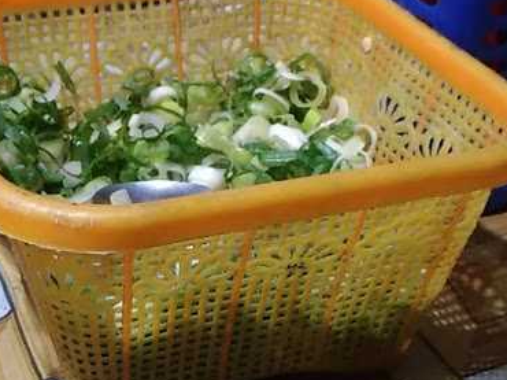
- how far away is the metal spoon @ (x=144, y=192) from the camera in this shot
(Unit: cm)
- ~47.5cm.
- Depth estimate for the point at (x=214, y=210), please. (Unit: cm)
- ~40.8cm.
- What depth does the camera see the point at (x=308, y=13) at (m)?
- ~0.574m.
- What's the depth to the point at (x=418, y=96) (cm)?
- ~51.8cm.
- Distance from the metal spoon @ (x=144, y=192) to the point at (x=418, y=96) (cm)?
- ~11.0cm.
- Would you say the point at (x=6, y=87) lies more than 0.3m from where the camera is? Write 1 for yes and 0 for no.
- 1
